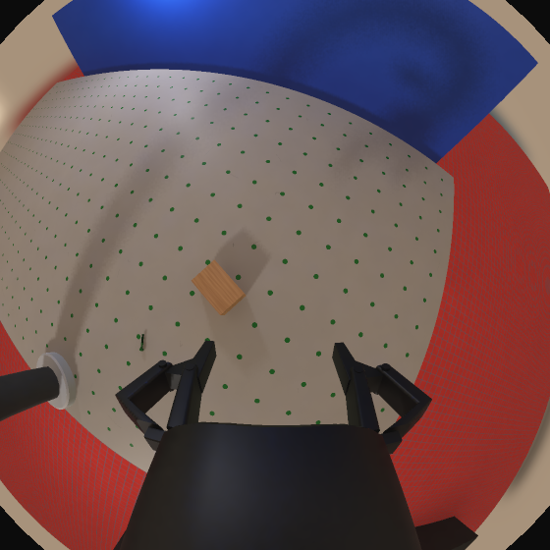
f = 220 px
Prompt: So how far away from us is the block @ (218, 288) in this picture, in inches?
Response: 8.7

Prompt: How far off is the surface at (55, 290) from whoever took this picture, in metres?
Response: 0.227

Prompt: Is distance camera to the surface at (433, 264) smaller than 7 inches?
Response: No

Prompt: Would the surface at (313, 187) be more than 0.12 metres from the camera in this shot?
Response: Yes

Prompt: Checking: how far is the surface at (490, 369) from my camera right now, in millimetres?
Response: 1037

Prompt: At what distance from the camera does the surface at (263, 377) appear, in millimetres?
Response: 234

